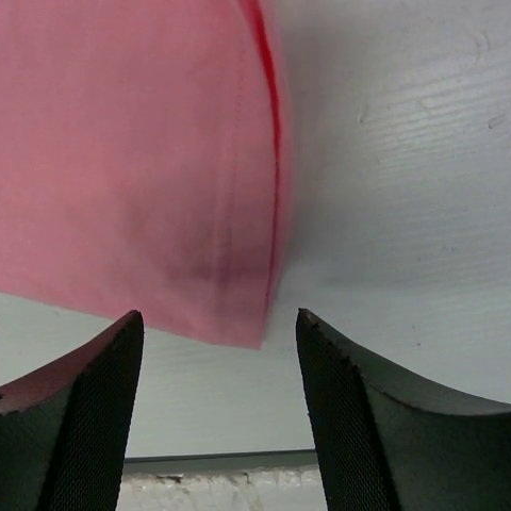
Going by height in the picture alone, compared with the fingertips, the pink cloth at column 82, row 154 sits higher.
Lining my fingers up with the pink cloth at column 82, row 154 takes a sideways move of 4.9 cm left.
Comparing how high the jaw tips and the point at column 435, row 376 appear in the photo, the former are higher.
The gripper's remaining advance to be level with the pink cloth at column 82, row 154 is 4.3 cm.
